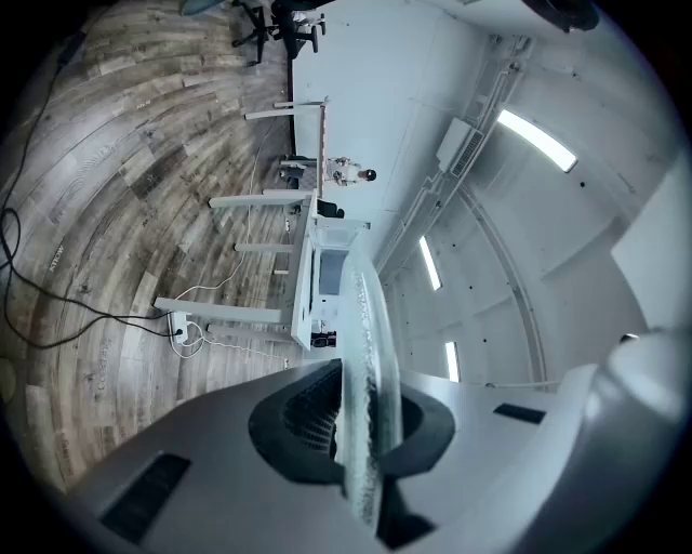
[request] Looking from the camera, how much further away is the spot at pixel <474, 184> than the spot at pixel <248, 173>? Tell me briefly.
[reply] Around 1.1 m deeper.
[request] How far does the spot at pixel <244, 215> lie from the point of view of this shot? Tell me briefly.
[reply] Depth: 1.4 m.
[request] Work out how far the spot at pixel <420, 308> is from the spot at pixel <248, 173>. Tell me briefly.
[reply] Roughly 4.8 m in a straight line.
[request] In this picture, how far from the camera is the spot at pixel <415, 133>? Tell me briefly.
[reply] 2.3 m, roughly.
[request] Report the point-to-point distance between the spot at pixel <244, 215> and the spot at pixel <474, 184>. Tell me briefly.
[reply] The distance is about 3.7 m.
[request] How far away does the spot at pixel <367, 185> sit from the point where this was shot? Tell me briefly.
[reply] 3.4 m from the camera.
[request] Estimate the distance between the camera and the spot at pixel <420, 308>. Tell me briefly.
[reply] Estimated at 4.4 m.
